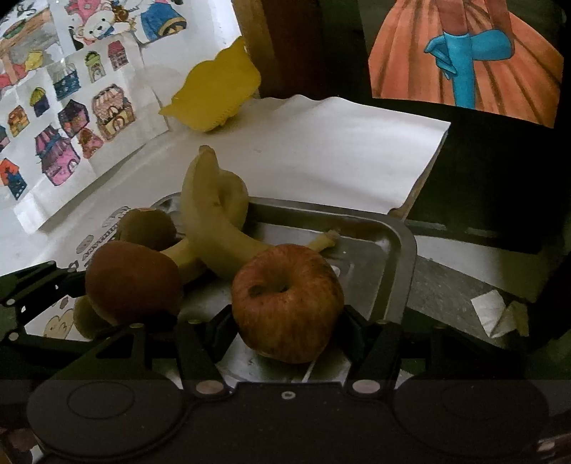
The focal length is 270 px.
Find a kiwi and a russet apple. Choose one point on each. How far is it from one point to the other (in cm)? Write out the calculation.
Kiwi: at (151, 229), depth: about 22.7 cm
Russet apple: at (286, 292), depth: about 11.7 cm
Gap across the image: about 13.2 cm
Depth gap = 22.7 - 11.7 = 11.0 cm
Distance = sqrt(gap across the image^2 + depth gap^2) = sqrt(13.2^2 + 11.0^2) = 17.2 cm
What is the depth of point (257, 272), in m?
0.128
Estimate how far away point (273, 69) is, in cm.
49.8
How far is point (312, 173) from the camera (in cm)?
29.7
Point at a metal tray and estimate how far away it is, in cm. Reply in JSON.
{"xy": [373, 256], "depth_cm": 19.1}
